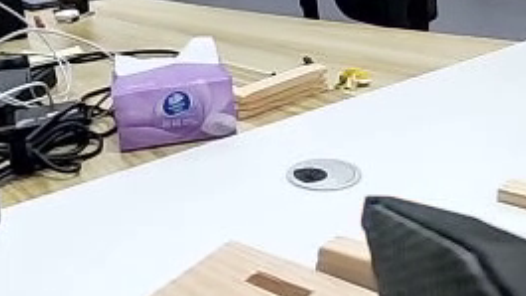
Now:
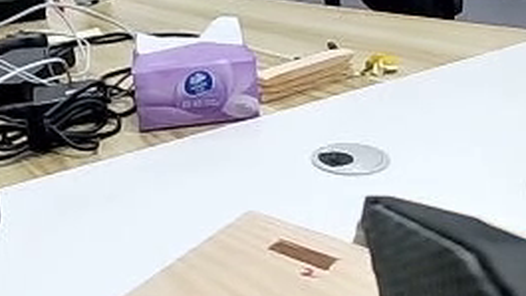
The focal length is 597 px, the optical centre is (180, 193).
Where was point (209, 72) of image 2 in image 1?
[187, 92]
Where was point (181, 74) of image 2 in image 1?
[159, 95]
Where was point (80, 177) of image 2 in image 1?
[63, 201]
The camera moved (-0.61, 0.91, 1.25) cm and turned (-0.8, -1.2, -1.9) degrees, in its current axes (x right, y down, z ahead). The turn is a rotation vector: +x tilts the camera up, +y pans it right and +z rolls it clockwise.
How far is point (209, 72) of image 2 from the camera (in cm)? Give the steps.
In image 1: (187, 92)
Lens distortion: small
Without the rotation = (187, 92) rotated by (0.8, 1.2, 1.9) degrees = (203, 84)
Disparity in y = 84 - 72 = 12 px
Pixels from centre = 84 - 193 = -109 px
Depth = (focal length * move down - pixels from centre * move ahead) / disparity = (597 * 0.91 - (-109) * 1.25) / 12 = (543.27 - (-136.25)) / 12 = 679.52 / 12 = 56.6 cm
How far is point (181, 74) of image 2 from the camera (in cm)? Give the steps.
In image 1: (159, 95)
Lens distortion: small
Without the rotation = (159, 95) rotated by (0.8, 1.2, 1.9) degrees = (175, 86)
Disparity in y = 86 - 74 = 12 px
Pixels from centre = 86 - 193 = -107 px
Depth = (focal length * move down - pixels from centre * move ahead) / disparity = (597 * 0.91 - (-107) * 1.25) / 12 = (543.27 - (-133.75)) / 12 = 677.02 / 12 = 56.4 cm
